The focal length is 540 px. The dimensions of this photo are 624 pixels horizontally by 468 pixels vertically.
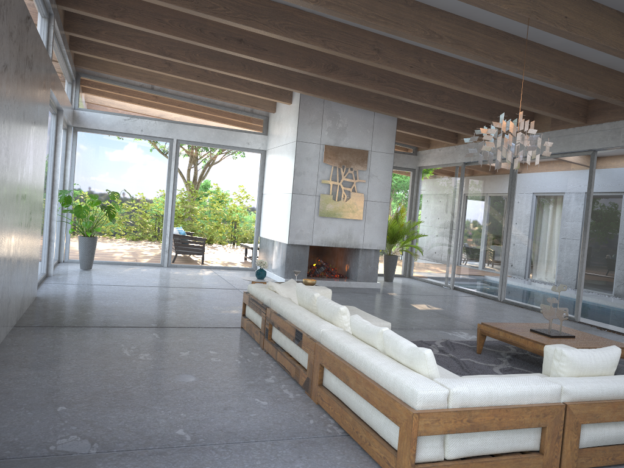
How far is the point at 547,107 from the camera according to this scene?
8228mm

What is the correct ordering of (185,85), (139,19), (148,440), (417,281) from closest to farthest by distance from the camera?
(148,440) < (139,19) < (185,85) < (417,281)

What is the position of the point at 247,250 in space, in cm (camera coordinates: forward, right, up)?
(1199, -144, -37)

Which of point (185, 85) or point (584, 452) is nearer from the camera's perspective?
point (584, 452)

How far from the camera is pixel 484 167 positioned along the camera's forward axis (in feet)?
36.3

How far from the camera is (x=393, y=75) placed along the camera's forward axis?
8594 mm

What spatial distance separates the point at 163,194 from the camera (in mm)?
11295

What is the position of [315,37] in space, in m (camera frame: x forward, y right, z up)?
(6.89, 0.05, 2.51)

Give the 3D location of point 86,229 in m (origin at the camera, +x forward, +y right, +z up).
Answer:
(9.81, -4.10, 0.08)

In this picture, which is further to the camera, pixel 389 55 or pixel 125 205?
pixel 125 205

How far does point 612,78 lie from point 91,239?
8625 mm

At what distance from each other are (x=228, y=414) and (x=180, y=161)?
8562mm

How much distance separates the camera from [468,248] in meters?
11.4

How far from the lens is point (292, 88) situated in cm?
926

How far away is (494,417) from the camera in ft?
9.36

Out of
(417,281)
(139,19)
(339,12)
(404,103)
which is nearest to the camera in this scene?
(339,12)

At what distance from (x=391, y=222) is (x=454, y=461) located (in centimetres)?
1054

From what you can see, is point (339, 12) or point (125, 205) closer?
point (339, 12)

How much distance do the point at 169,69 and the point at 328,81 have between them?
2.83m

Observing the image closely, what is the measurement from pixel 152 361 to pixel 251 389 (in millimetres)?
1031

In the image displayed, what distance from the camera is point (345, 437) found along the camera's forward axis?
132 inches

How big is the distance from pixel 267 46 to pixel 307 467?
6.39 metres

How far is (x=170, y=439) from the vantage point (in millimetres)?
3103
